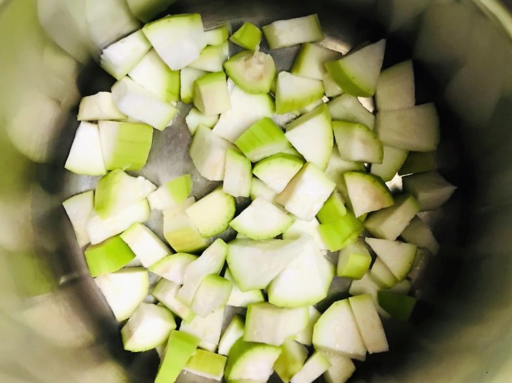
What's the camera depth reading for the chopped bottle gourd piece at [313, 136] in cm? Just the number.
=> 35.2
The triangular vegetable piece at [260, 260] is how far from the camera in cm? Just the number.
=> 35.2
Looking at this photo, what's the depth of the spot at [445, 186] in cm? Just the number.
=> 36.1
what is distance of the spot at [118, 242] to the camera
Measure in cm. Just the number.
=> 36.0
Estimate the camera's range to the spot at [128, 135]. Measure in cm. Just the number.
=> 35.4
